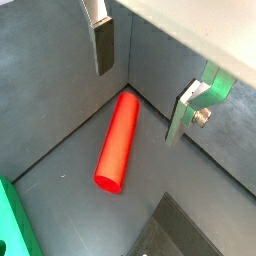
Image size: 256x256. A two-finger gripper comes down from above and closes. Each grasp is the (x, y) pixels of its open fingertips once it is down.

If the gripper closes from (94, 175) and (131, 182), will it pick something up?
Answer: No

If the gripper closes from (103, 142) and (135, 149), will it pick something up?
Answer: Yes

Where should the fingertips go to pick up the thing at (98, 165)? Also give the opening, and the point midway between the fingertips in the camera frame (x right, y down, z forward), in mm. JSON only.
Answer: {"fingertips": [[103, 136], [137, 146]], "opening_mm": 71, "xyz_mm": [-10, 19, 316]}

